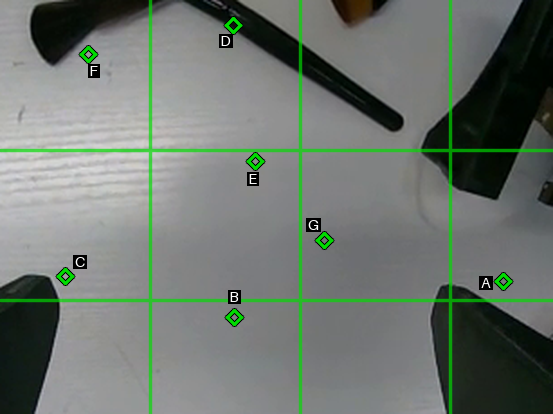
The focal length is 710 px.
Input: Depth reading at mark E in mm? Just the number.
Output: 381
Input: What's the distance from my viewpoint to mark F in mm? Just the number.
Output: 368
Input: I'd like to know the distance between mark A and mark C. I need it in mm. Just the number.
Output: 241
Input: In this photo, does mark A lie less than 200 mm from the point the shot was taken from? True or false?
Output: false
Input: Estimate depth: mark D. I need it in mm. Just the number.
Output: 368
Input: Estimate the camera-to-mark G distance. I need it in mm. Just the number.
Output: 387
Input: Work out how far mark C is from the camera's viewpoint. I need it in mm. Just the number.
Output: 372
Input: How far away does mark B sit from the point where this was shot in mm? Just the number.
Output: 383
